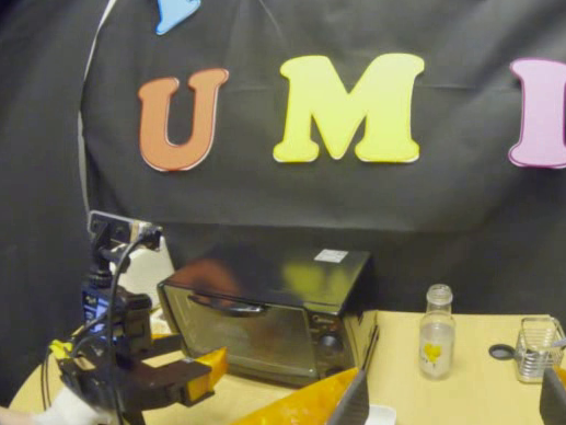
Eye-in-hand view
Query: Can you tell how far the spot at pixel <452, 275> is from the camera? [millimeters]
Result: 767
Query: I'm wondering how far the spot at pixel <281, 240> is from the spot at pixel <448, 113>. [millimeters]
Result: 539
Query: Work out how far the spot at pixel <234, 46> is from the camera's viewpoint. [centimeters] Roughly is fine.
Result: 88
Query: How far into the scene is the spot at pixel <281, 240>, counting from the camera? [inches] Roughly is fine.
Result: 36
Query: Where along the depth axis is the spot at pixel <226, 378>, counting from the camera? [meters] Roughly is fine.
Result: 0.58
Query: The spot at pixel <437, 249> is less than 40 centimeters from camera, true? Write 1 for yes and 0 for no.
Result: 0
